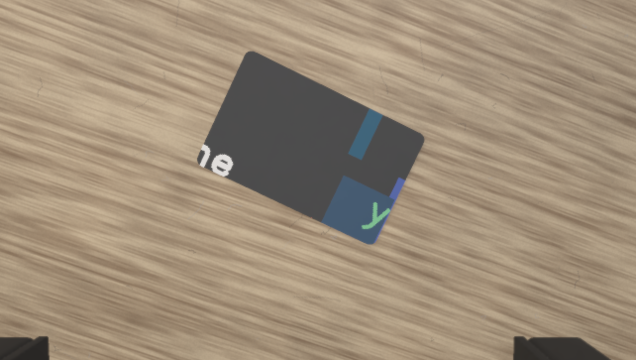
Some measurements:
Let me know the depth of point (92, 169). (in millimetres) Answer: Roughly 242mm from the viewpoint.
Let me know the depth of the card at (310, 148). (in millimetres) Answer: Roughly 244mm from the viewpoint.
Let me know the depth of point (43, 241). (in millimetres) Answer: Roughly 242mm from the viewpoint.
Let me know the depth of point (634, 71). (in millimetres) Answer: Roughly 249mm from the viewpoint.
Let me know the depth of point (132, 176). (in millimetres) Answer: Roughly 242mm from the viewpoint.
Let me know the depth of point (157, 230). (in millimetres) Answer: Roughly 244mm from the viewpoint.
